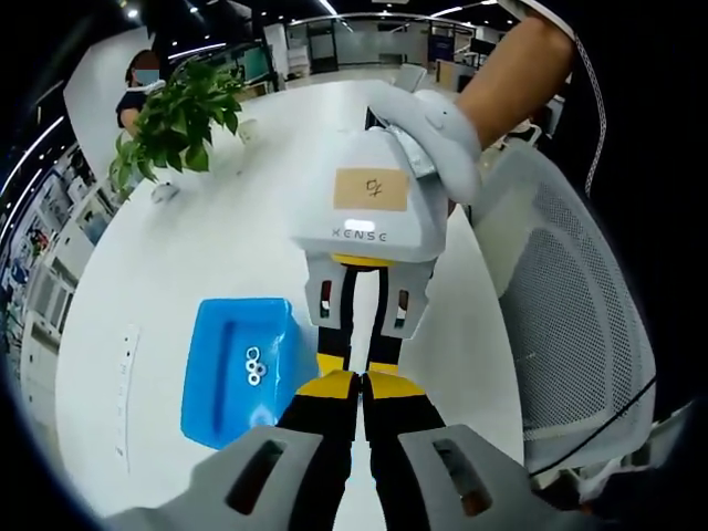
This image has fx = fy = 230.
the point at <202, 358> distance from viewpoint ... 21.1cm
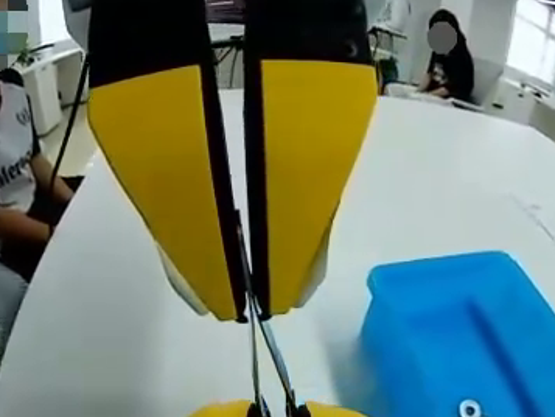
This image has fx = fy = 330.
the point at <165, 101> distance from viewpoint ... 5.1cm
